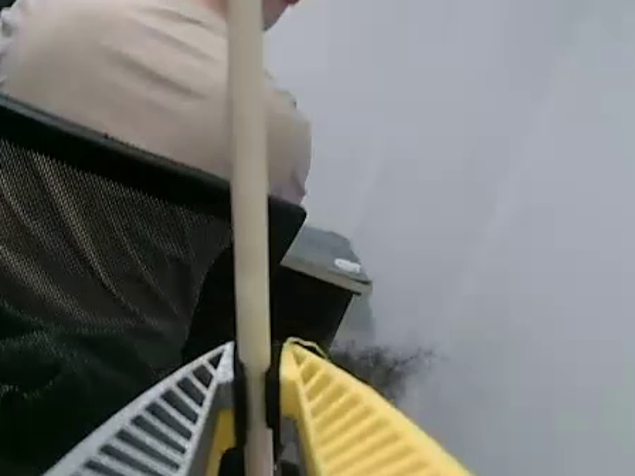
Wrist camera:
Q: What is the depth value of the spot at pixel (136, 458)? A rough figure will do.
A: It's 9 centimetres away.
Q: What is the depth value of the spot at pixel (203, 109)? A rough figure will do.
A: It's 61 centimetres away.
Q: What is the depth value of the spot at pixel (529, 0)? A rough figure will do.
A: It's 156 centimetres away.
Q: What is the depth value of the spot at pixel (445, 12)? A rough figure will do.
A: It's 156 centimetres away.
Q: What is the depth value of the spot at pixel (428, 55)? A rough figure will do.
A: It's 157 centimetres away.
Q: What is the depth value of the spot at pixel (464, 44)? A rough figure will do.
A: It's 157 centimetres away.
